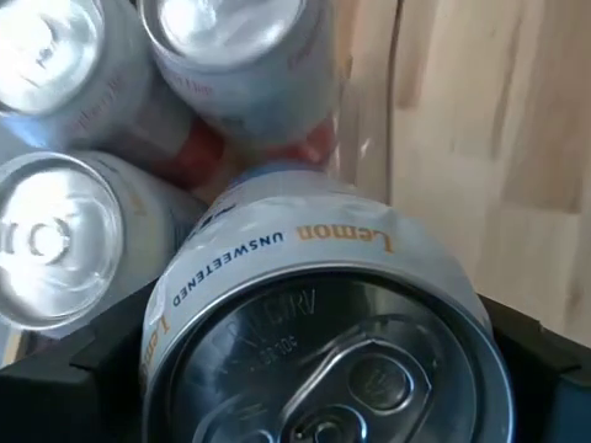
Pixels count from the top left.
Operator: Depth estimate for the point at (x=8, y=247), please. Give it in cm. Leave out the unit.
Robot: 12.0
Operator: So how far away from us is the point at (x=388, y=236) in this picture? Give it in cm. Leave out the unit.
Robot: 6.6
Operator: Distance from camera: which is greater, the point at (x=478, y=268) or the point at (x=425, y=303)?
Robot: point at (x=478, y=268)
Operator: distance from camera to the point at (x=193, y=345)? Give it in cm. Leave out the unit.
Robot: 6.3
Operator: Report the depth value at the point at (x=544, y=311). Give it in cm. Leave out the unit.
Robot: 21.5
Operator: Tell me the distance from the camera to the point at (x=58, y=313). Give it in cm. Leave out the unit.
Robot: 11.5
